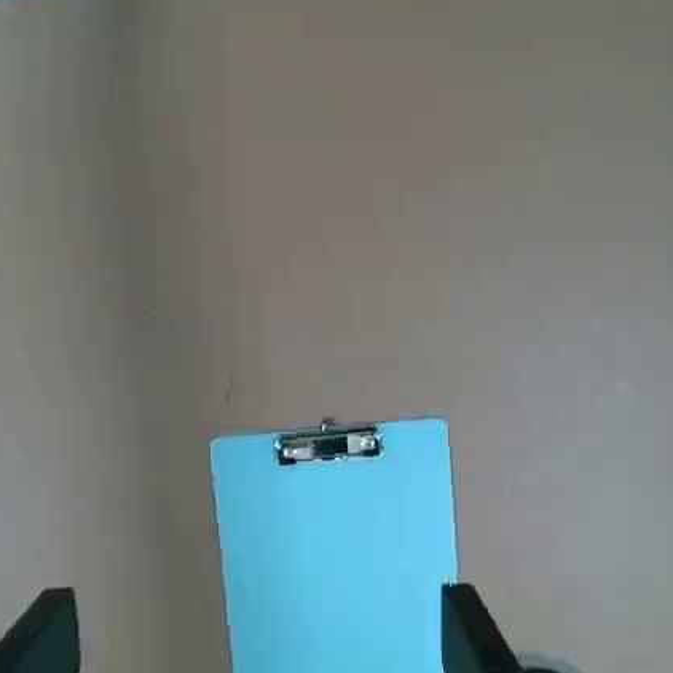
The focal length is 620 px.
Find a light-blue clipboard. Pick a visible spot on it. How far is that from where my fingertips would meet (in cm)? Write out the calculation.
Where the fingertips would meet: pixel (264, 589), depth ≈ 15.6 cm
Light-blue clipboard: pixel (338, 595), depth ≈ 58.7 cm
Ahead = object depth - fingertip depth = 58.7 - 15.6 = 43.1 cm
Right of the fingertips ≈ 4.7 cm
Down from the fingertips ≈ 15.8 cm
Distance = √(ahead² + right² + down²) = √(43.1² + 4.7² + 15.8²) = 46.1 cm
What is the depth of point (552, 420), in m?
0.572
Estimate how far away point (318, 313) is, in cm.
57.0
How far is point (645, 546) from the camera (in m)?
0.578
